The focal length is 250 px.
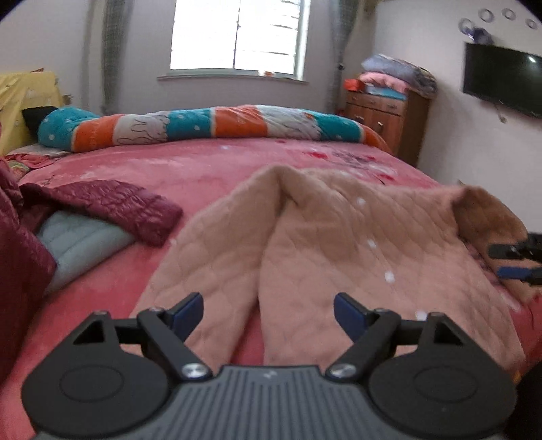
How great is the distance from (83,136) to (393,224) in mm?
1213

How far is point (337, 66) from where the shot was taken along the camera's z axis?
6.700ft

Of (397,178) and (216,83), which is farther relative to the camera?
(216,83)

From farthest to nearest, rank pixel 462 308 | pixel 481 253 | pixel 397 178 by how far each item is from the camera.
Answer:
1. pixel 397 178
2. pixel 481 253
3. pixel 462 308

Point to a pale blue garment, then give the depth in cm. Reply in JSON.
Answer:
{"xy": [81, 244], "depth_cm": 30.5}

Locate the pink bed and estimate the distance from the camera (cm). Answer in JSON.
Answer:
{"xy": [176, 169], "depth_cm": 64.6}

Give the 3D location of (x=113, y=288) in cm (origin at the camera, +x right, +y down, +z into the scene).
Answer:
(-21.4, 6.8, 29.2)

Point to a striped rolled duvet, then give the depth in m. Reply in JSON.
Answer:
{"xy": [210, 125], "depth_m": 0.993}

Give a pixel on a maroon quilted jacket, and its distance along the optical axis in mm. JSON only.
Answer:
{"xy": [112, 206], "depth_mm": 365}

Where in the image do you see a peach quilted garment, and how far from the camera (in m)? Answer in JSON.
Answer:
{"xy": [322, 244], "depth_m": 0.364}

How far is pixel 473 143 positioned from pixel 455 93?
1.306 ft

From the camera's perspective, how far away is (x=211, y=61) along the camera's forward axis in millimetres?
1943

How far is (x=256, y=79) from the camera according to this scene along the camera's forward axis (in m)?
2.049

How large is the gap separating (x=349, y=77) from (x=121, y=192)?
2.546m

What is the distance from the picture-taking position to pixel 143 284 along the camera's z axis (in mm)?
306

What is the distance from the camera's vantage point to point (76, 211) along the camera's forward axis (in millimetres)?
347

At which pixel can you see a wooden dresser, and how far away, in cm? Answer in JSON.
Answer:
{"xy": [386, 114], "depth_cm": 166.9}

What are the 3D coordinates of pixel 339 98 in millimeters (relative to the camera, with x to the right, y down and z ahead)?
(707, -1421, 2223)

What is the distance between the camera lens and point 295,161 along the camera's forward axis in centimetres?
76.0

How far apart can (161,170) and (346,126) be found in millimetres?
928

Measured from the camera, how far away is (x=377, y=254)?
14.13 inches

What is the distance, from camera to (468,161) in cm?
127.6

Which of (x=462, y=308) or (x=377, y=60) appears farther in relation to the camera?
(x=377, y=60)
